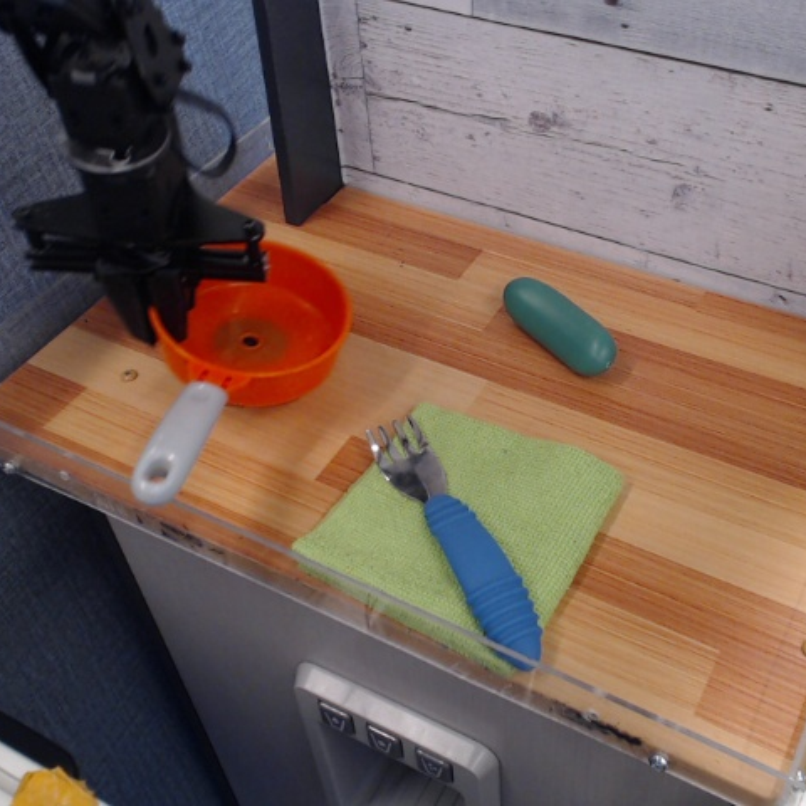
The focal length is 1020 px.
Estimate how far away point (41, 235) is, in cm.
43.1
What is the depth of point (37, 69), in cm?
36.4
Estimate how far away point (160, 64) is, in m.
0.37
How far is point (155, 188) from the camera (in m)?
0.40
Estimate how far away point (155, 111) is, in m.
0.38
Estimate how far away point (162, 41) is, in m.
0.37
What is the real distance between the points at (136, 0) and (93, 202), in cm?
9.1
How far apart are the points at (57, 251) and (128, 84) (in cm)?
10.5
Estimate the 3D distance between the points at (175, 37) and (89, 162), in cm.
5.7
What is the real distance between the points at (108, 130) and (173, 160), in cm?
4.8
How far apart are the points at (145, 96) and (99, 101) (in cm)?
1.8
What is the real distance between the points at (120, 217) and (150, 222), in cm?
1.2
